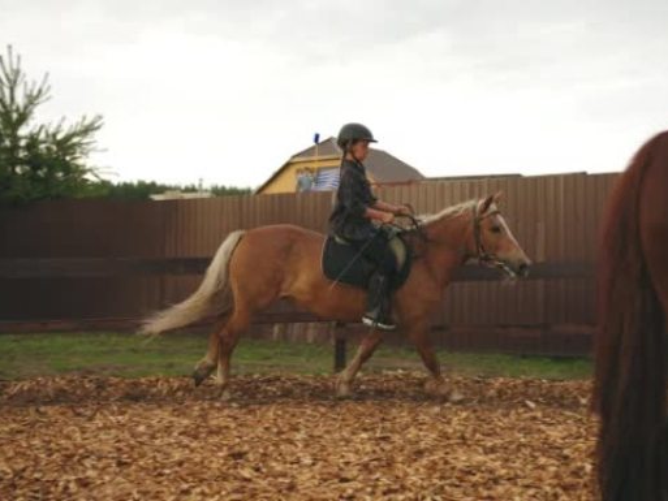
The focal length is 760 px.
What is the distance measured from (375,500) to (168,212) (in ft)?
35.2

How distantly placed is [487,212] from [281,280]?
2.15 meters

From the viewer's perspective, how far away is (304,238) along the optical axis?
7647 millimetres

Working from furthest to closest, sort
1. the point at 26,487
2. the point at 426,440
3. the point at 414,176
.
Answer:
the point at 414,176 → the point at 426,440 → the point at 26,487

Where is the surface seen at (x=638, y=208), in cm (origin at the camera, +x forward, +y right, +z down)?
(267, 107, -15)

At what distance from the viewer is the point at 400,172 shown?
107ft

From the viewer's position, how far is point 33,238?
49.4 ft

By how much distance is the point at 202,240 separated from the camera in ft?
44.1

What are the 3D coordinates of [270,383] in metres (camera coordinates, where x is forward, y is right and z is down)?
(8.04, -0.67, 1.40)

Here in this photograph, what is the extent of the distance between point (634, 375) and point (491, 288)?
8369 millimetres

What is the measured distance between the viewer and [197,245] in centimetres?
1350

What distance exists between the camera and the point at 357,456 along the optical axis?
4819 mm

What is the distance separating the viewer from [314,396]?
24.4 feet

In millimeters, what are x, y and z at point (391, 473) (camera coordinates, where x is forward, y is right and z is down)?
(4376, 330, 1281)

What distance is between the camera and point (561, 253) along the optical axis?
10468 millimetres

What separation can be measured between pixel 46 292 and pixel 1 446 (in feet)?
34.5

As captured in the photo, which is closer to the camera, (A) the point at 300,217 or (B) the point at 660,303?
(B) the point at 660,303

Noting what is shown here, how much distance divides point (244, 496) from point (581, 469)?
6.53ft

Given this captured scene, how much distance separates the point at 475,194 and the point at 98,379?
5.96 m

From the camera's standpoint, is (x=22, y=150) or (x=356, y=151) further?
(x=22, y=150)

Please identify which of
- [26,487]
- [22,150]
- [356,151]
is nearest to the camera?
[26,487]

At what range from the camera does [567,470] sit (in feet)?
14.5

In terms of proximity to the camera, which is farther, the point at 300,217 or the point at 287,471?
the point at 300,217
